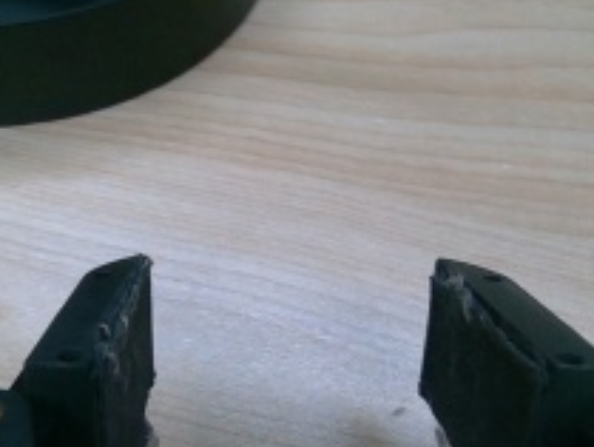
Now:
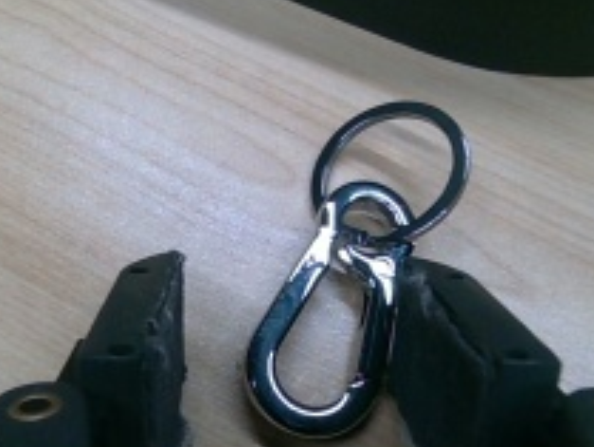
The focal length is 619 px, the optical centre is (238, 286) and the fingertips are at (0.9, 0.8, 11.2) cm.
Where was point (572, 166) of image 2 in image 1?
[53, 194]
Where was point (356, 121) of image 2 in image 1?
out of view
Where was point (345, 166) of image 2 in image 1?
out of view
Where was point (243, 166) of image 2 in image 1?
out of view
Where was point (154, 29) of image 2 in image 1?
out of view
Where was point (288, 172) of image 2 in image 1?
out of view
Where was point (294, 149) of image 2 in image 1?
out of view
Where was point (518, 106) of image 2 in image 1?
[14, 153]
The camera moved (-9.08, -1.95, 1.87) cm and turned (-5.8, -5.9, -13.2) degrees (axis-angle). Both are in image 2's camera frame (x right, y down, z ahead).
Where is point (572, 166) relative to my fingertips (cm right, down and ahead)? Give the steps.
Same point in image 1: (53, 194)
Lens distortion: small
Corrected for the turn = (53, 194) rotated by (5.8, 5.9, 13.2) degrees = (149, 99)
Shift in x = 149 − 572 = -423 px
Pixels from centre = 149 − 238 = -89 px
Depth = (focal length × move right − pixels from centre × move ahead) ÷ shift = (619 × (-9.08) − (-89) × 1.87) ÷ (-423) = (-5620.52 − (-166.43)) ÷ (-423) = -5454.09 ÷ (-423) = 12.9 cm
Right of the camera = (x − centre x) × depth ÷ focal length = (572 − 238) × 12.9 ÷ 619 = 7.0 cm
Down from the camera = (y − centre y) × depth ÷ focal length = (166 − 286) × 12.9 ÷ 619 = -2.5 cm
Offset = (right, down, depth) − fingertips = (7.0, -2.5, 12.9) − (0.9, 0.8, 11.2) = (6.1, -3.3, 1.7) cm
Would the fingertips close on that exact spot? no
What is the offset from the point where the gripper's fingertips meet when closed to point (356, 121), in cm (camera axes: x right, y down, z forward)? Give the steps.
Same point in image 1: out of view, so can't triangulate
Estimated depth ≈ 12.4 cm
Right of the camera = (x − centre x) × depth ÷ focal length = (356 − 238) × 12.4 ÷ 619 = 2.4 cm
Down from the camera = (y − centre y) × depth ÷ focal length = (121 − 286) × 12.4 ÷ 619 = -3.3 cm
Offset = (right, down, depth) − fingertips = (2.4, -3.3, 12.4) − (0.9, 0.8, 11.2) = (1.5, -4.1, 1.2) cm
Would the fingertips close on that exact spot? no
